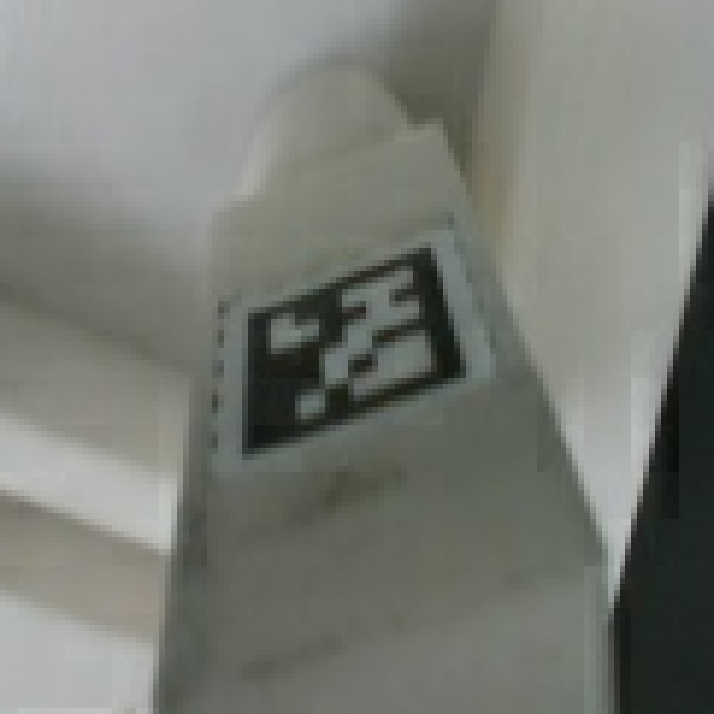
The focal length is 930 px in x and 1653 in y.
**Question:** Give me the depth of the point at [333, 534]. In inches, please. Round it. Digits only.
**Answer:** 3

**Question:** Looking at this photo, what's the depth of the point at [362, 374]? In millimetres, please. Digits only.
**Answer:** 89

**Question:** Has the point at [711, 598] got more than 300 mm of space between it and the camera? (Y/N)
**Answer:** N

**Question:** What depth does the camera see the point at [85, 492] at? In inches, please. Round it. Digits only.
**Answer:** 5

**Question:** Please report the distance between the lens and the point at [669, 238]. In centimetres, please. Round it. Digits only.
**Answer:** 13

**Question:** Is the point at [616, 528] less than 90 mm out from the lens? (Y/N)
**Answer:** N

